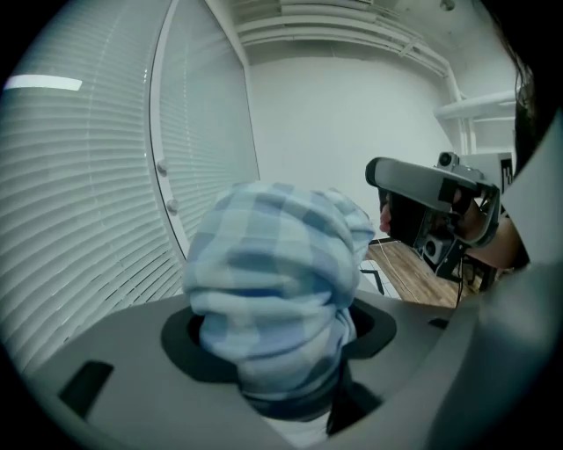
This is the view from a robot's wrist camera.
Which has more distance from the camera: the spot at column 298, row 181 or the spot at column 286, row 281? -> spot at column 298, row 181
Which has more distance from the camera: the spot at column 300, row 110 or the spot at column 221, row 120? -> spot at column 300, row 110
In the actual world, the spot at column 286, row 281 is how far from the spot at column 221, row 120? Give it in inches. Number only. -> 33
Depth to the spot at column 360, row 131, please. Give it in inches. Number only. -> 44
